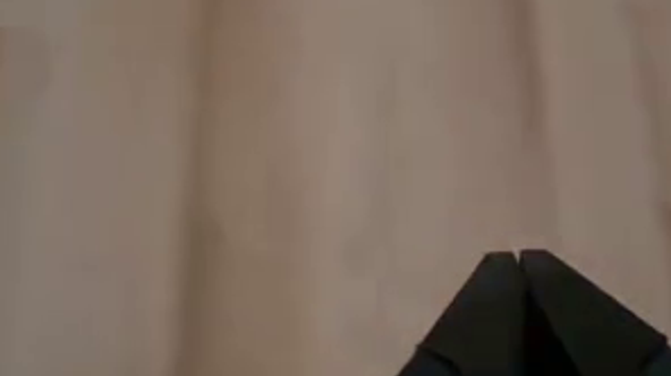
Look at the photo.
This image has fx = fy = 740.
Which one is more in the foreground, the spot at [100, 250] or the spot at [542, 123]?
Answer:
I'd say the spot at [100, 250].
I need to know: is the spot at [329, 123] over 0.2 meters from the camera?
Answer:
Yes.
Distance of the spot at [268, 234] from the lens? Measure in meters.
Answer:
Somewhere near 0.264 meters.
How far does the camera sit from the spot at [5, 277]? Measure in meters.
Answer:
Looks like 0.248 meters.
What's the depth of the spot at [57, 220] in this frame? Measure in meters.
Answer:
Close to 0.256 meters.
